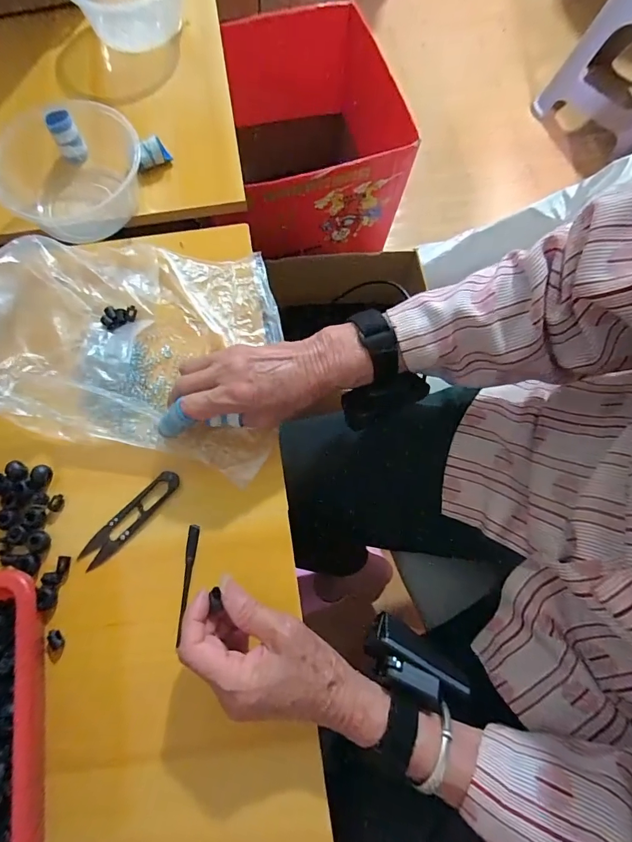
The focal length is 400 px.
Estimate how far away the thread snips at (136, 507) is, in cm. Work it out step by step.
Opposite edges: (86, 570), (180, 479)
True span ≈ 11.1 cm
Span in pixels = √((180 − 86)² + (570 − 479)²) = 131 px
Distance from the camera = focal length × true span / span in pixels = 400 × 11.1 / 131 = 33.9 cm
